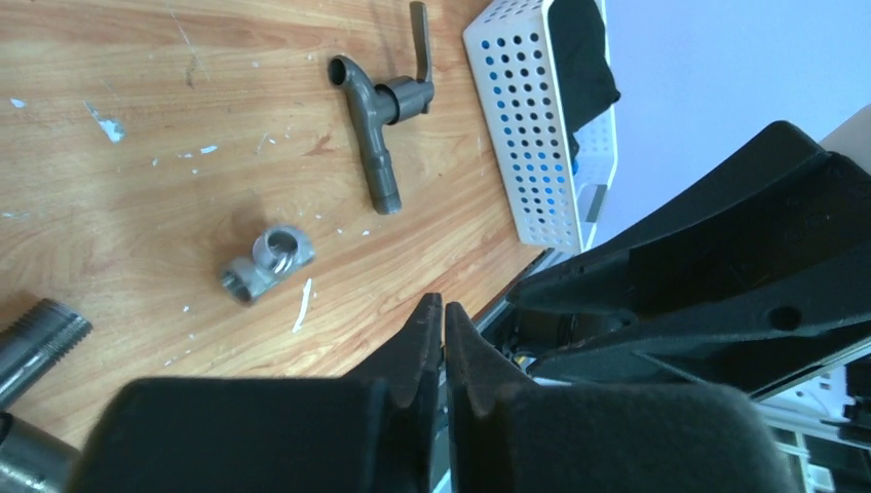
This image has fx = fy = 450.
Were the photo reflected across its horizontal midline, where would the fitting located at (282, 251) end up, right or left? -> left
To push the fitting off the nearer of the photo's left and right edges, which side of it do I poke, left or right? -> right
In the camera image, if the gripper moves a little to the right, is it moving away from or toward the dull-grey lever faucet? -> away from
